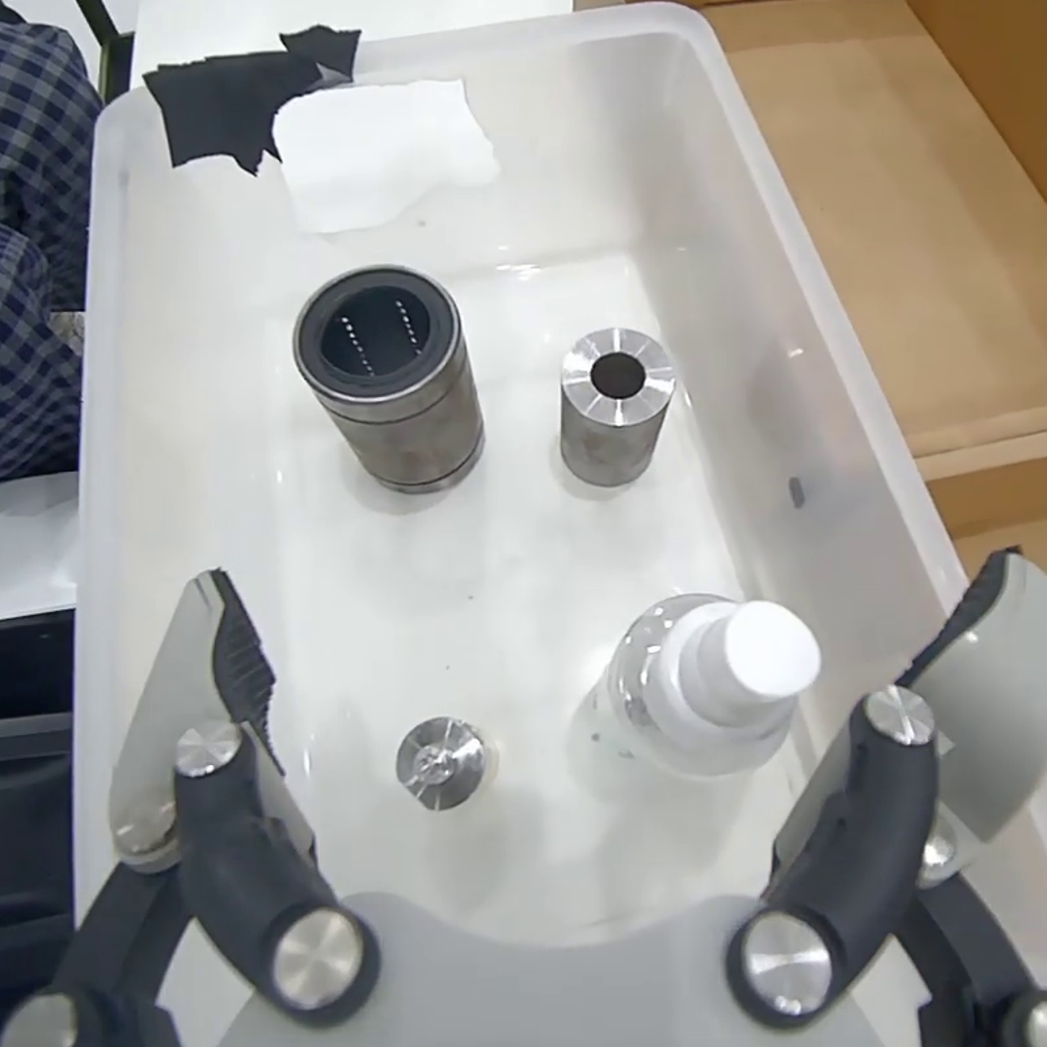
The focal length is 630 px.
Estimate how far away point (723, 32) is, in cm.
33.9
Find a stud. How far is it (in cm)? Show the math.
Position in the image: (439, 759)
Opposite edges: (411, 793), (475, 729)
Size in pixels = sqrt((475 - 411)^2 + (793 - 729)^2) = 91 px
Actual size ≈ 2.4 cm
Distance from the camera = focal length * actual size / size in pixels = 630 * 2.4 / 91 = 16.6 cm
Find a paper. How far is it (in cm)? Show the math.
Position in the image: (378, 157)
Opposite edges: (284, 179), (473, 119)
Size in pixels = sqrt((473 - 284)^2 + (179 - 119)^2) = 198 px
Actual size ≈ 7.1 cm
Distance from the camera = focal length * actual size / size in pixels = 630 * 7.1 / 198 = 22.6 cm
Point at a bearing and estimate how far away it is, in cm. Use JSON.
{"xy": [391, 392], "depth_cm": 18.4}
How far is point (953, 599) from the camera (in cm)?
13.7
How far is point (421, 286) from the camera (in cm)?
19.6
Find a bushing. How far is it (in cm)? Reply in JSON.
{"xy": [612, 406], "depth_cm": 20.5}
